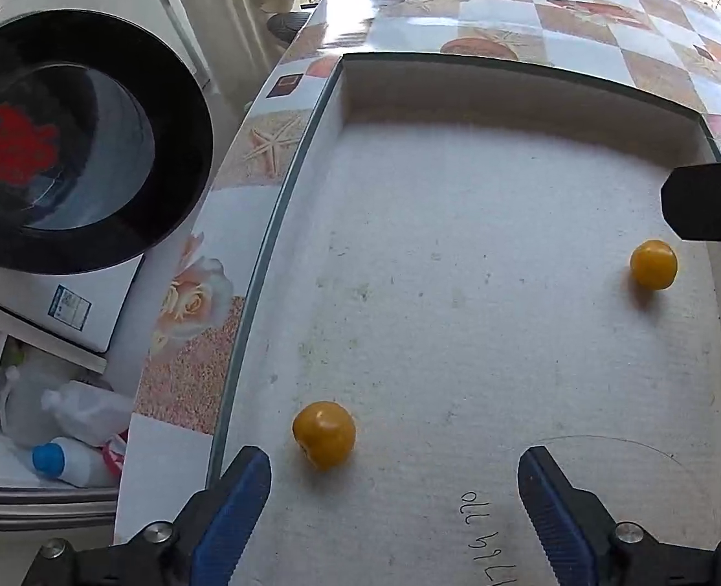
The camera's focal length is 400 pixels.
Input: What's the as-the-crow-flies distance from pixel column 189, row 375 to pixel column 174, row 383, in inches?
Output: Approximately 0.4 in.
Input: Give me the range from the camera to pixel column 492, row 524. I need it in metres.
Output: Approximately 0.119 m.
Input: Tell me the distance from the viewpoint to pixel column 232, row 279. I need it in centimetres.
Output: Approximately 18.5 cm.
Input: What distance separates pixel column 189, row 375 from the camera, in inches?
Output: Approximately 6.6 in.
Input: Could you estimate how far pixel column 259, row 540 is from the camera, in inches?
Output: Approximately 5.1 in.
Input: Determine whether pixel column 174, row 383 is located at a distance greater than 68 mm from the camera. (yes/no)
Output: Yes.
